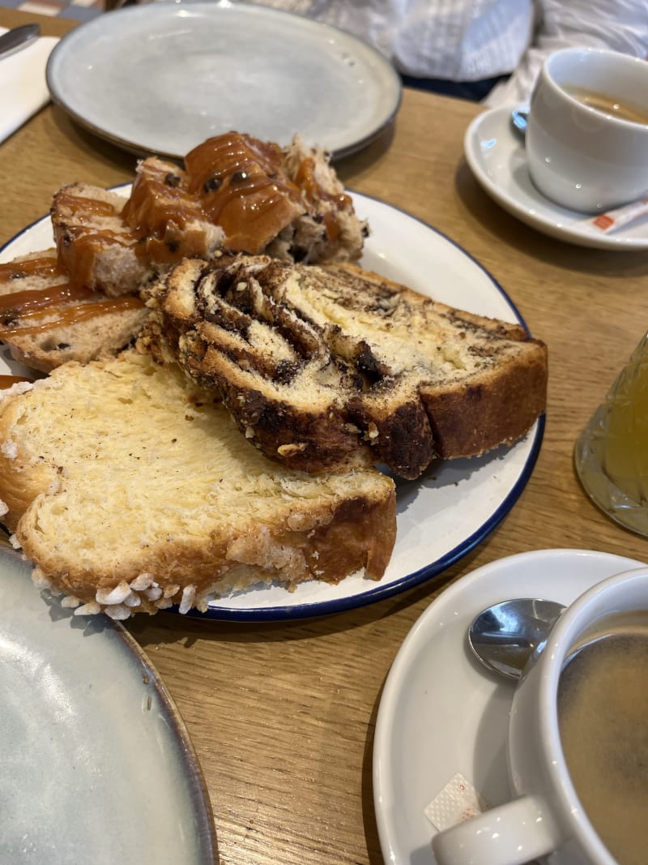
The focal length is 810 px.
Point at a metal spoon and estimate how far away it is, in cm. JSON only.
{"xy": [513, 633], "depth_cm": 23.4}
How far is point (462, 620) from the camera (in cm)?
23.6
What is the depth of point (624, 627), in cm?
21.0
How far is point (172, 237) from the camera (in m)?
0.300
